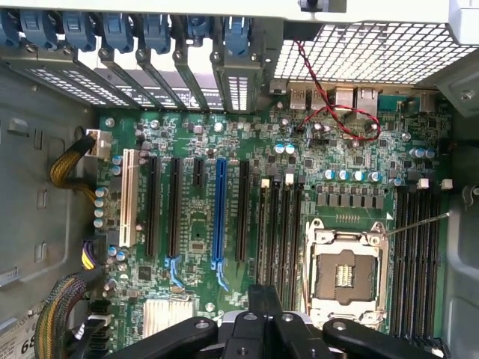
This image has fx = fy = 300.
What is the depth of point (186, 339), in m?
0.085
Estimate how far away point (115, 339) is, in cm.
27.0
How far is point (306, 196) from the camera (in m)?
0.267
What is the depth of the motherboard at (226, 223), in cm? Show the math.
Real size ≈ 30.8 cm
Edge pixels: (96, 229), (436, 214)
Apparent size = √((436 - 96)² + (229 - 214)²) = 340 px
Depth = focal length × real size / apparent size = 300 × 30.8 / 340 = 27.2 cm
